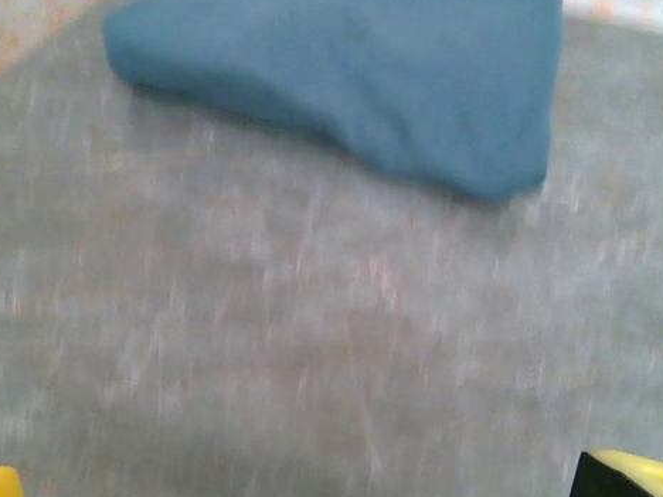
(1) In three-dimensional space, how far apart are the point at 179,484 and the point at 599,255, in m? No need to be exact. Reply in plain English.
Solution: Taking depth into account, the point at 179,484 and the point at 599,255 are 0.19 m apart.
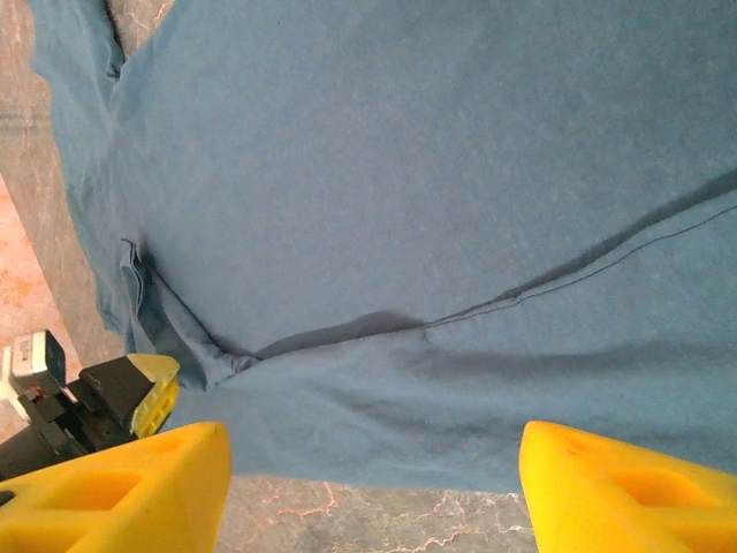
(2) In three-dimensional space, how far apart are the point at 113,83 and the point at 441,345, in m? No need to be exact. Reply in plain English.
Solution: Taking depth into account, the point at 113,83 and the point at 441,345 are 0.35 m apart.
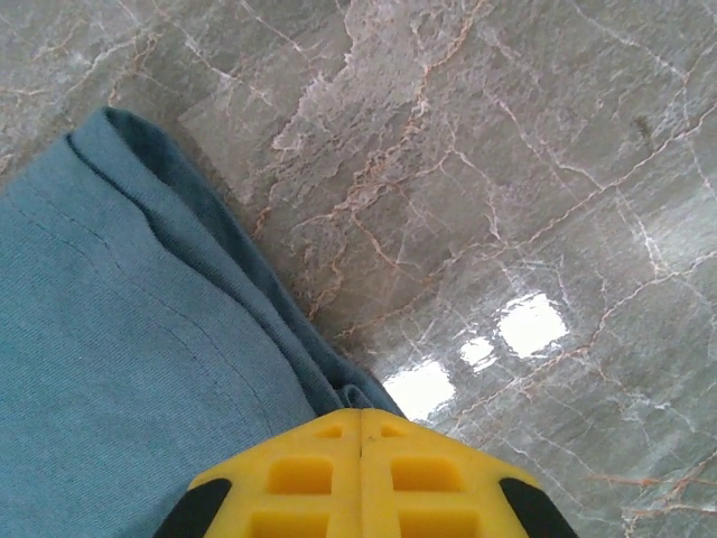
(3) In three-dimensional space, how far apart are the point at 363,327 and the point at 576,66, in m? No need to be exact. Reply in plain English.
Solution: Taking depth into account, the point at 363,327 and the point at 576,66 are 0.08 m apart.
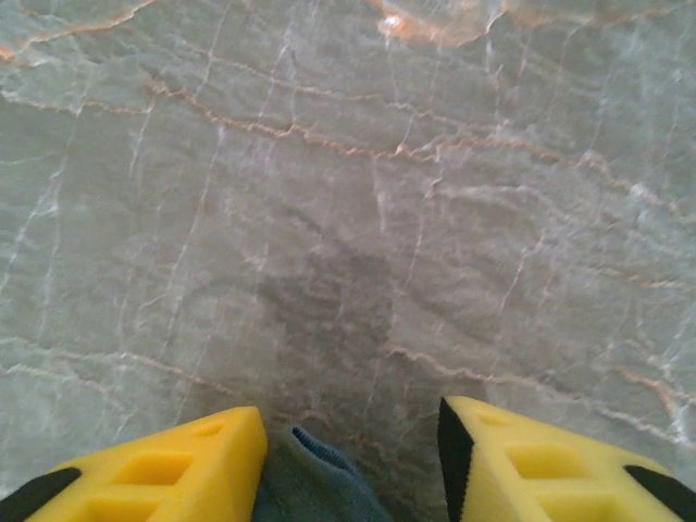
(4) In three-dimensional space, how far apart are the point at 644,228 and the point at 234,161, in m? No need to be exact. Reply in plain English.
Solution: Taking depth into account, the point at 644,228 and the point at 234,161 are 0.10 m apart.
